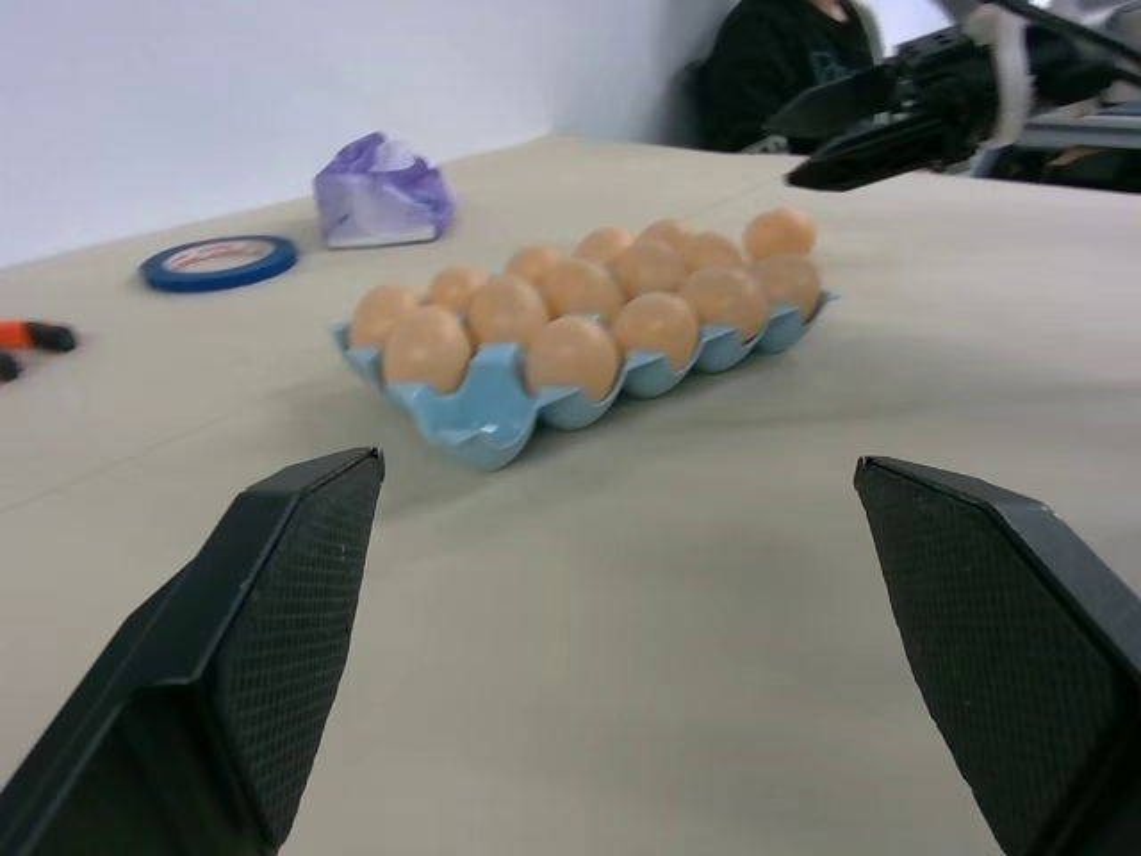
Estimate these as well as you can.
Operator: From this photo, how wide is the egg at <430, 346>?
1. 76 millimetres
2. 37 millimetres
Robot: 2.
